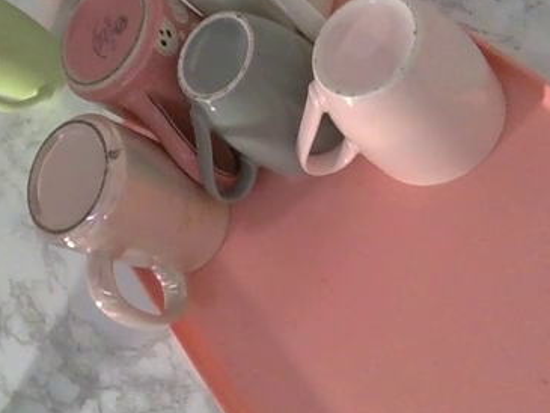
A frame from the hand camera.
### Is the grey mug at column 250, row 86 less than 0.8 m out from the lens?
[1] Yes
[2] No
[1]

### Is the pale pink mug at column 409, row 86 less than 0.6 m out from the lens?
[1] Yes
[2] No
[1]

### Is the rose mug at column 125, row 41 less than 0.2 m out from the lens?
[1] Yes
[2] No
[2]

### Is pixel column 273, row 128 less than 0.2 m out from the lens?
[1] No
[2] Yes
[1]

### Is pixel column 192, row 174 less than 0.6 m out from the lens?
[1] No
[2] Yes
[2]

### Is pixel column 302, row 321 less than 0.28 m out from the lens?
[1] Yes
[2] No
[2]

